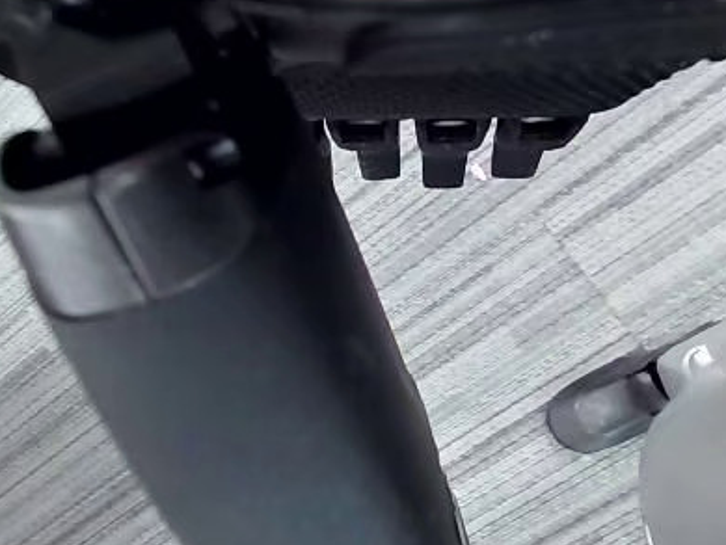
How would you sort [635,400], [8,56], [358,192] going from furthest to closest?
[358,192], [635,400], [8,56]

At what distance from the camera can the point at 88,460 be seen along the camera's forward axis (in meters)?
0.708

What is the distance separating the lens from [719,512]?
219 millimetres

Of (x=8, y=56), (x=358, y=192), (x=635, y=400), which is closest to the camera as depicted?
(x=8, y=56)

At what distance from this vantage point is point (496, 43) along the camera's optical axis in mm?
51

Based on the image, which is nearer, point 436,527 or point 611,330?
point 436,527

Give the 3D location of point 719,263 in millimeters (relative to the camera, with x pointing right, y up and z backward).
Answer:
(337, 9, -533)

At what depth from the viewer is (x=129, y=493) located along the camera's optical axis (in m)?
0.687

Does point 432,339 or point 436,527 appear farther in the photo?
point 432,339

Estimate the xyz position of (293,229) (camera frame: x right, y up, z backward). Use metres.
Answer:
(-0.007, 0.004, -0.054)

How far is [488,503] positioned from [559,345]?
0.576 ft

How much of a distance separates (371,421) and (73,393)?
0.778 metres

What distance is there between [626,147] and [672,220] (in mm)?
85

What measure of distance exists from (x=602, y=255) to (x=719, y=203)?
11.5cm

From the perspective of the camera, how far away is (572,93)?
0.062 m

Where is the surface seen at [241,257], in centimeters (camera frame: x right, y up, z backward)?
(-1.1, 0.1, -5.0)

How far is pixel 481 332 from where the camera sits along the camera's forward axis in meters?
0.589

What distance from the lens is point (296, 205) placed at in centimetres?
5.5

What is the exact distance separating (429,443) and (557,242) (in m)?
0.548

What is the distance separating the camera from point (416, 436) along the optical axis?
0.064 metres

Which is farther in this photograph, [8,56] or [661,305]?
[661,305]

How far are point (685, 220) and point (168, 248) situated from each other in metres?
0.598

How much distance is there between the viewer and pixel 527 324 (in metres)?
0.577
